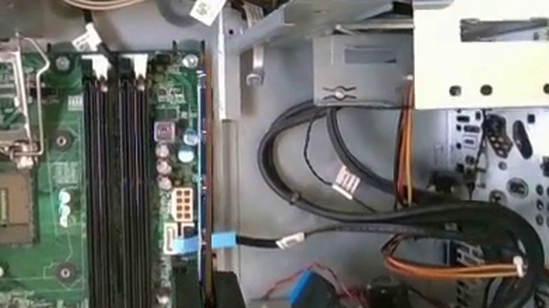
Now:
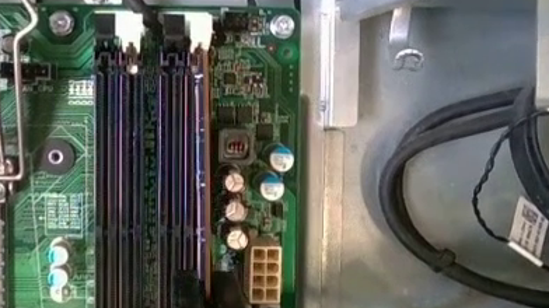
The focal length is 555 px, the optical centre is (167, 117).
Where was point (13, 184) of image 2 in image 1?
[37, 157]
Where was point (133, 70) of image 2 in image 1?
[104, 89]
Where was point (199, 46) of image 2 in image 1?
[140, 75]
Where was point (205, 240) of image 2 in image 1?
[148, 186]
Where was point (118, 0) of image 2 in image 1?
[95, 48]
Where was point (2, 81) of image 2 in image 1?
[29, 98]
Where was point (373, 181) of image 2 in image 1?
[253, 150]
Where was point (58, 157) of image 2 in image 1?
[62, 141]
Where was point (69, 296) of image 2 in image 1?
[71, 223]
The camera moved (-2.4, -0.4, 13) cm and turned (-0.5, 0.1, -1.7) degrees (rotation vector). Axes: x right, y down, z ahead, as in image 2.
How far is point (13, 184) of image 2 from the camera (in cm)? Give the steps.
Match in image 1: (37, 157)
Lens distortion: small
Corrected for the turn = (37, 157) rotated by (0.5, -0.1, 1.7) degrees = (35, 148)
Parallax in y = 148 - 184 = -36 px
Pixels from centre = 148 - 117 = 31 px
Depth = (focal length × move down - pixels from centre × move ahead) / parallax = (555 × (-0.4) - 31 × 13) / (-36) = (-222 - 403) / (-36) = -625 / (-36) = 17.4 cm
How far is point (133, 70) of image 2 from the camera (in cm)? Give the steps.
Match in image 1: (104, 89)
Lens distortion: small
Corrected for the turn = (104, 89) rotated by (0.5, -0.1, 1.7) degrees = (104, 82)
Parallax in x = 104 - 133 = -29 px
Pixels from centre = 104 - 167 = -63 px
Depth = (focal length × move right - pixels from centre × move ahead) / parallax = (555 × (-2.4) - (-63) × 13) / (-29) = (-1332 - (-819)) / (-29) = -513 / (-29) = 17.7 cm
